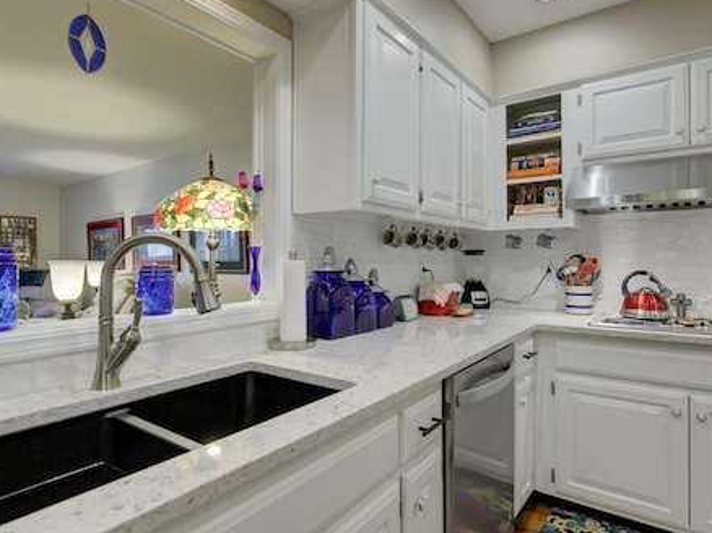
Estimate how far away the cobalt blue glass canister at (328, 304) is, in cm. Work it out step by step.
Endpoints: (330, 269), (330, 339)
Actual span: about 27.7 cm
Span in the image = 339 - 269 = 70 px
Focal length: about 420 px
Depth = focal length * actual span / span in the image = 420 * 27.7 / 70 = 166.2 cm
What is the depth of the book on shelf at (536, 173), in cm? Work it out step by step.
Endpoints: (506, 175), (560, 170)
Actual span: about 31.4 cm
Span in the image = sqrt((560 - 506)^2 + (175 - 170)^2) = 54 px
Depth = focal length * actual span / span in the image = 420 * 31.4 / 54 = 244.2 cm
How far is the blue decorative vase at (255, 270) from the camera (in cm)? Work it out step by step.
Endpoints: (255, 245), (255, 296)
Actual span: about 20.0 cm
Span in the image = 296 - 245 = 51 px
Depth = focal length * actual span / span in the image = 420 * 20.0 / 51 = 164.7 cm
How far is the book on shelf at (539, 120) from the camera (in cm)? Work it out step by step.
Endpoints: (513, 123), (560, 117)
Actual span: about 27.9 cm
Span in the image = sqrt((560 - 513)^2 + (123 - 117)^2) = 47 px
Depth = focal length * actual span / span in the image = 420 * 27.9 / 47 = 249.3 cm
